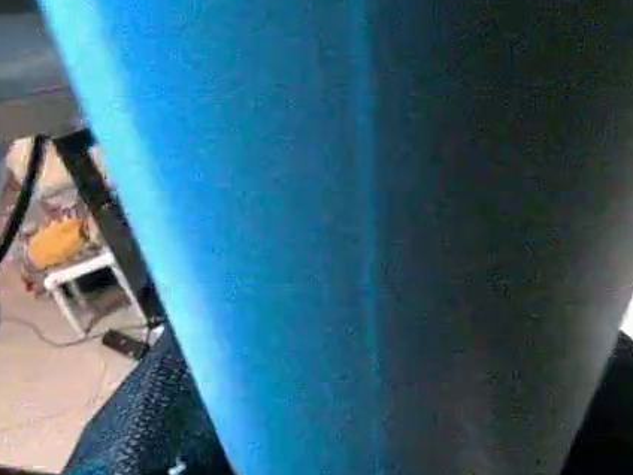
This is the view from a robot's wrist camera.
(1) Depth difference? the spot at pixel (x=132, y=447) vs. the spot at pixel (x=388, y=106).
A) 28 millimeters B) 59 millimeters
Solution: A) 28 millimeters
(2) Work out how far the spot at pixel (x=226, y=121) is from the camera's viewpoint.
A) 42 millimeters B) 13 millimeters C) 28 millimeters D) 19 millimeters
Solution: A) 42 millimeters
(3) What distance separates the spot at pixel (x=418, y=402) from the leg at (x=420, y=178)?
Solution: 23 millimeters
(4) Guess how far the spot at pixel (x=441, y=248) is from the lens.
A) 44 millimeters B) 21 millimeters
Solution: A) 44 millimeters
(5) At what distance from the camera does the spot at pixel (x=524, y=108) appear?
A) 38 millimeters B) 83 millimeters
Solution: A) 38 millimeters
(6) how far away is the spot at pixel (x=388, y=106) from the spot at pixel (x=226, y=121)
Solution: 12 millimeters
(7) How far away does the leg at (x=420, y=178) sit from the point where this was shot?
A) 17 millimeters B) 26 millimeters C) 41 millimeters D) 11 millimeters
Solution: C) 41 millimeters
(8) Estimate the distance between the camera and the spot at pixel (x=418, y=402).
A) 38 millimeters B) 75 millimeters C) 27 millimeters D) 53 millimeters
Solution: D) 53 millimeters
